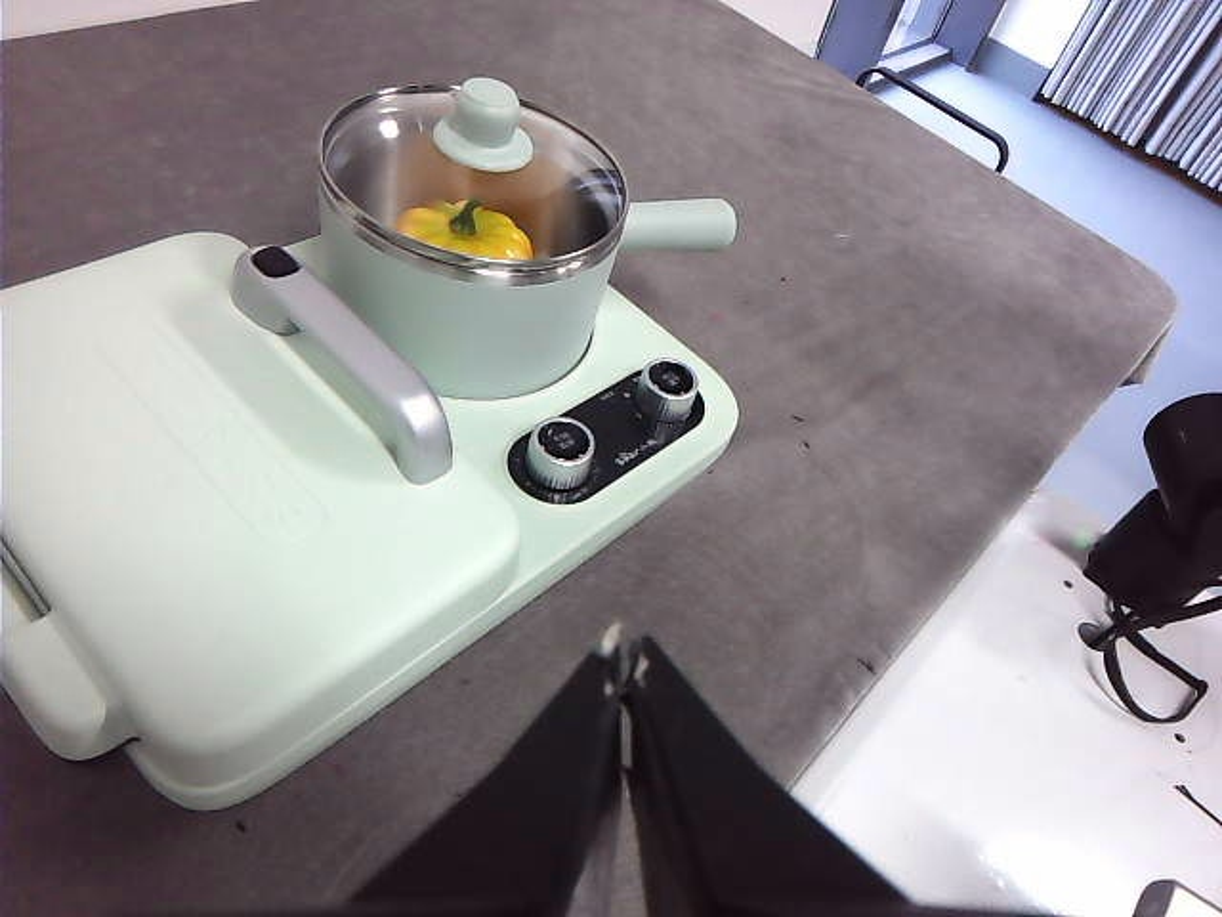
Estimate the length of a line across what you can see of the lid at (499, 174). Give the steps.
Physical size ≈ 15.2 cm
Edges: (321, 174), (621, 174)
Size in pixels = 621 - 321 = 300 px
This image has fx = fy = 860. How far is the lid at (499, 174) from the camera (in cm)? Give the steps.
Distance = focal length · physical size / size in pixels = 860 · 15.2 / 300 = 43.6 cm
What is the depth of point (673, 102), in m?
0.86
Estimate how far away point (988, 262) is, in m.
0.80
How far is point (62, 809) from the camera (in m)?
0.34
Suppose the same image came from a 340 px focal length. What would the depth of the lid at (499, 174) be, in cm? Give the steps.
Distance = focal length · physical size / size in pixels = 340 · 15.2 / 300 = 17.2 cm
